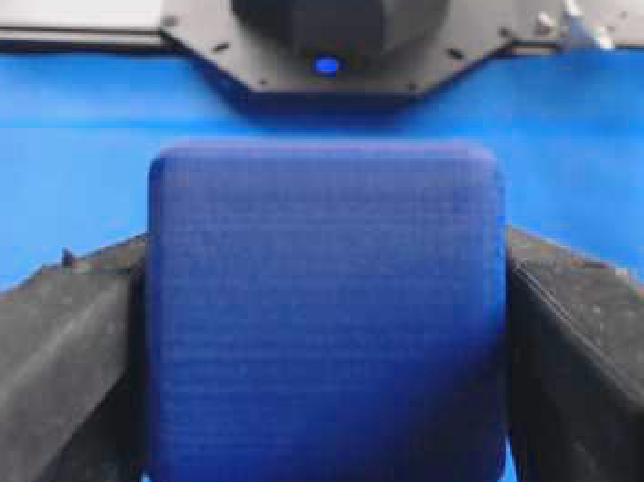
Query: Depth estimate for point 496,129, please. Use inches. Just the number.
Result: 24.7
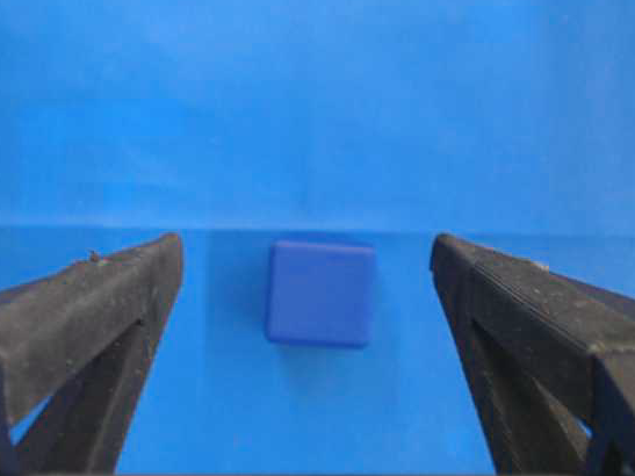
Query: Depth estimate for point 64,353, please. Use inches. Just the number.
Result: 4.2
